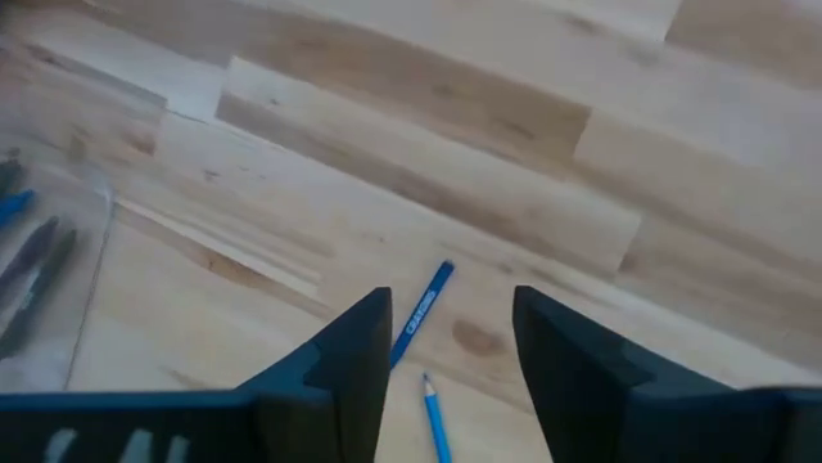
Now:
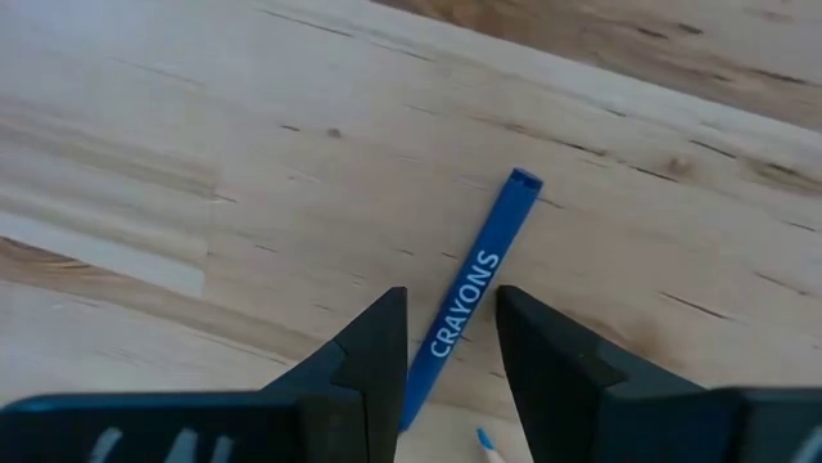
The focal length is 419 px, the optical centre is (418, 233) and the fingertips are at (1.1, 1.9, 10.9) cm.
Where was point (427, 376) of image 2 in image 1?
[403, 344]
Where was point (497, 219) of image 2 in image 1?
[437, 279]
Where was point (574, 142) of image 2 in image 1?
[467, 254]
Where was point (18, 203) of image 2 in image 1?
[245, 248]
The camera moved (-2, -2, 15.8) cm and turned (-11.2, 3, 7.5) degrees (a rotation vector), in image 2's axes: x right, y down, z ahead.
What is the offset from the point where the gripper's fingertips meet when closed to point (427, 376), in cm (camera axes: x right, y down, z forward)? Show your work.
In image 1: (403, 344)
Lens distortion: small
With the camera's turn undone = (403, 344) rotated by (11.2, -3, -7.5) degrees = (391, 262)
Parallax in y = 262 - 376 = -114 px
Pixels from centre = 262 - 233 = 29 px
Depth = (focal length * move down - pixels from centre * move ahead) / parallax = (419 * (-2) - 29 * 15.8) / (-114) = (-838 - 458.2) / (-114) = -1296.2 / (-114) = 11.4 cm
Right of the camera = (x - centre x) * depth / focal length = (427 - 418) * 11.4 / 419 = 0.2 cm
Down from the camera = (y - centre y) * depth / focal length = (376 - 233) * 11.4 / 419 = 3.9 cm
From the fingertips = (right, down, depth) - fingertips = (0.2, 3.9, 11.4) - (1.1, 1.9, 10.9) = (-0.9, 2.0, 0.5) cm
Would closing now pinch that exact spot? no
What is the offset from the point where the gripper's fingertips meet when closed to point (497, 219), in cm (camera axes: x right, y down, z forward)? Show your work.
In image 1: (437, 279)
Lens distortion: small
With the camera's turn undone = (437, 279) rotated by (11.2, -3, -7.5) degrees = (415, 196)
Parallax in x = 415 - 497 = -82 px
Pixels from centre = 415 - 418 = -3 px
Depth = (focal length * move right - pixels from centre * move ahead) / parallax = (419 * (-2) - (-3) * 15.8) / (-82) = (-838 - (-47.4)) / (-82) = -790.6 / (-82) = 9.6 cm
Right of the camera = (x - centre x) * depth / focal length = (497 - 418) * 9.6 / 419 = 1.8 cm
Down from the camera = (y - centre y) * depth / focal length = (219 - 233) * 9.6 / 419 = -0.3 cm
From the fingertips = (right, down, depth) - fingertips = (1.8, -0.3, 9.6) - (1.1, 1.9, 10.9) = (0.7, -2.2, -1.3) cm
Would closing now pinch that exact spot? no
